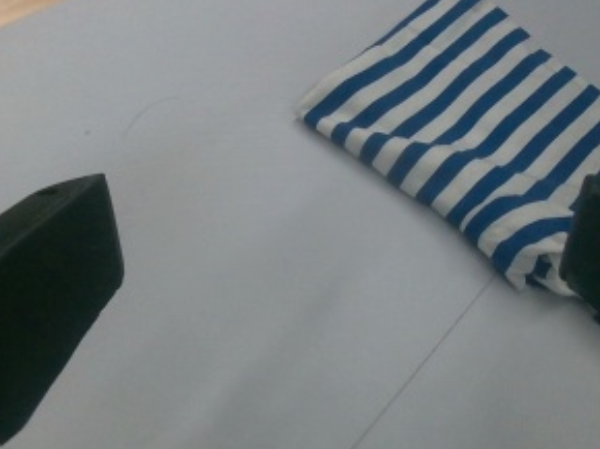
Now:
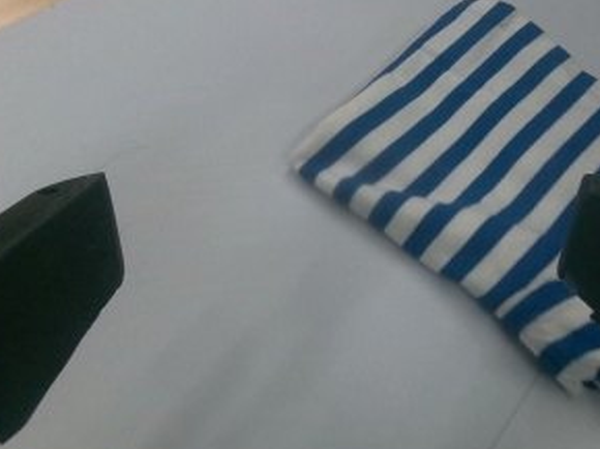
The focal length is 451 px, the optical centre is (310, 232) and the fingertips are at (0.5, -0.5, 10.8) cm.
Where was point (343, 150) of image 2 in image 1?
[340, 102]
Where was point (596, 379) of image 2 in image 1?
[535, 272]
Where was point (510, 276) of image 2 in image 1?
[470, 194]
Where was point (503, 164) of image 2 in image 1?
[472, 117]
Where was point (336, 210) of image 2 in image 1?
[333, 148]
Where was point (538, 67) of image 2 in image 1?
[502, 44]
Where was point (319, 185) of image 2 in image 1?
[320, 128]
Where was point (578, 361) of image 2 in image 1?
[520, 254]
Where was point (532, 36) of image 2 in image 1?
[498, 18]
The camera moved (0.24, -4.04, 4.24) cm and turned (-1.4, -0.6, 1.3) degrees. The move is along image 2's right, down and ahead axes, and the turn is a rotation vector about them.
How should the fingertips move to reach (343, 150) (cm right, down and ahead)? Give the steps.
Match in image 1: (340, 102)
Lens distortion: small
Without the rotation = (340, 102) rotated by (1.4, 0.6, -1.3) degrees = (342, 89)
Disparity in y = 89 - 150 = -61 px
Pixels from centre = 89 - 232 = -143 px
Depth = (focal length × move down - pixels from centre × move ahead) / disparity = (451 × (-4.04) - (-143) × 4.24) / (-61) = (-1822.04 - (-606.32)) / (-61) = -1215.72 / (-61) = 19.9 cm
Right of the camera = (x - centre x) × depth / focal length = (343 - 310) × 19.9 / 451 = 1.5 cm
Down from the camera = (y - centre y) × depth / focal length = (150 - 232) × 19.9 / 451 = -3.6 cm
Offset = (right, down, depth) - fingertips = (1.5, -3.6, 19.9) - (0.5, -0.5, 10.8) = (1.0, -3.1, 9.1) cm
Is that point where the fingertips would close? no
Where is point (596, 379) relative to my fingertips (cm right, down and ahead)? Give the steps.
Match in image 1: (535, 272)
Lens distortion: small
Without the rotation = (535, 272) rotated by (1.4, 0.6, -1.3) degrees = (541, 256)
Disparity in y = 256 - 379 = -123 px
Pixels from centre = 256 - 232 = 24 px
Depth = (focal length × move down - pixels from centre × move ahead) / disparity = (451 × (-4.04) - 24 × 4.24) / (-123) = (-1822.04 - 101.76) / (-123) = -1923.8 / (-123) = 15.6 cm
Right of the camera ≈ 10.0 cm
Down from the camera ≈ 5.2 cm
Offset = (right, down, depth) - fingertips = (10.0, 5.2, 15.6) - (0.5, -0.5, 10.8) = (9.5, 5.7, 4.8) cm
Is that point where the fingertips would close? no
